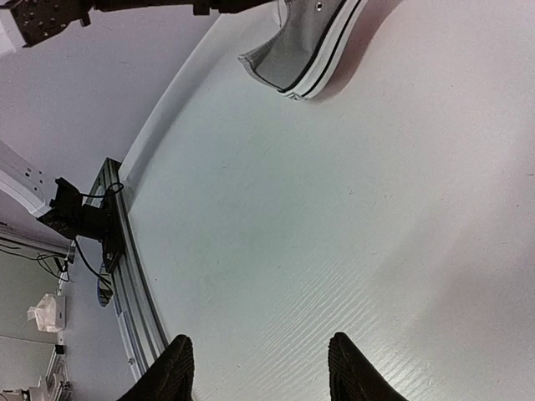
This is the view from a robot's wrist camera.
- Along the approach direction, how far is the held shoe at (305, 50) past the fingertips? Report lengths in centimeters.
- 20.5 centimeters.
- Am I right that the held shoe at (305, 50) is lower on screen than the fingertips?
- No.
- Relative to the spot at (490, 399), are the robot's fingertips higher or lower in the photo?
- Higher.
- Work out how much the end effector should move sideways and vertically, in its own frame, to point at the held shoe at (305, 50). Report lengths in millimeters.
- Right: 37 millimeters; up: 105 millimeters.
